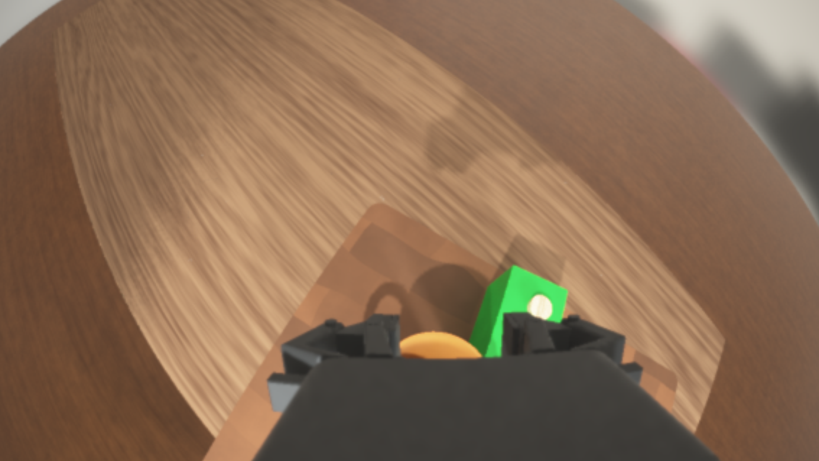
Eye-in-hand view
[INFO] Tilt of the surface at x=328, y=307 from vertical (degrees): 90
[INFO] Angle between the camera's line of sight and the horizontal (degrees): 62
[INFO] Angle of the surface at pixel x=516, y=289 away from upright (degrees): 89
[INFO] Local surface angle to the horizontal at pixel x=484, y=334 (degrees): 90
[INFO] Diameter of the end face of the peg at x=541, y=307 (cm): 2.4
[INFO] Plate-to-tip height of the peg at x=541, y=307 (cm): 0.7
